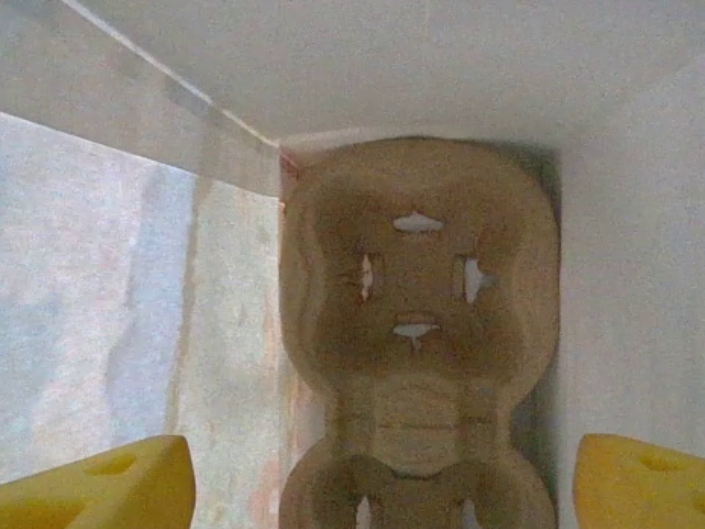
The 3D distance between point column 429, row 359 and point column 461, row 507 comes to 0.072 m.
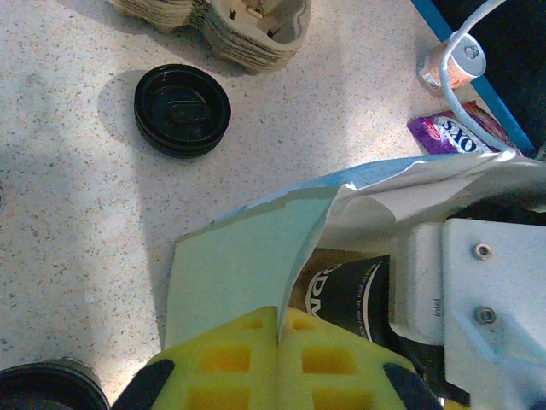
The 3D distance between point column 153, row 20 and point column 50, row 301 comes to 0.274 m.
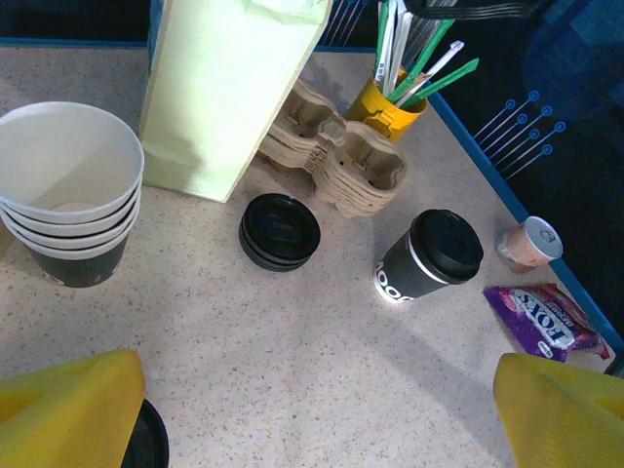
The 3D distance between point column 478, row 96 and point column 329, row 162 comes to 0.486 m.
